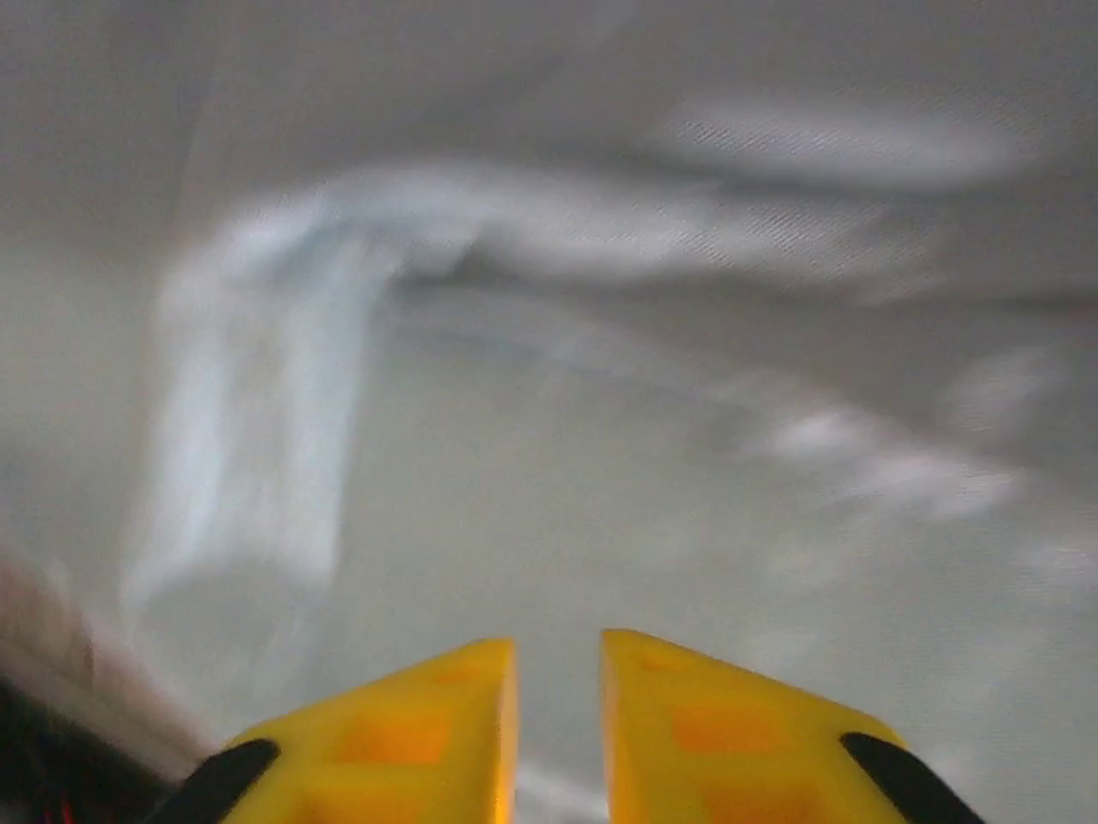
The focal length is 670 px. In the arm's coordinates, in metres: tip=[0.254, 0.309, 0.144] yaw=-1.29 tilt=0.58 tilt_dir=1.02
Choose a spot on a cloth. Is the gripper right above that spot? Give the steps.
Cloth: at (567, 464)
Spot straight below the gripper: (721, 512)
Offset right in the picture ≈ -0.051 m
Offset up in the picture ≈ 0.014 m
Picture right, in the arm's axes = (cos(yaw), sin(yaw)) = (cos(-1.29), sin(-1.29)) = (0.277, -0.961)
Picture up, in the arm's axes = (-sin(yaw), cos(yaw)) = (0.961, 0.277)
Move = offset right × picture right + offset up × picture up = -0.051 × (0.277, -0.961) + 0.014 × (0.961, 0.277) = (-0.001, 0.053) m
Target = tip + move = (0.254, 0.309) + (-0.001, 0.053) = (0.253, 0.362) m
Distance to move = √((-0.001)² + 0.053²) = 0.053 m
Lined up (within 0.02 m)? 0.053 ≥ 0.02, so no
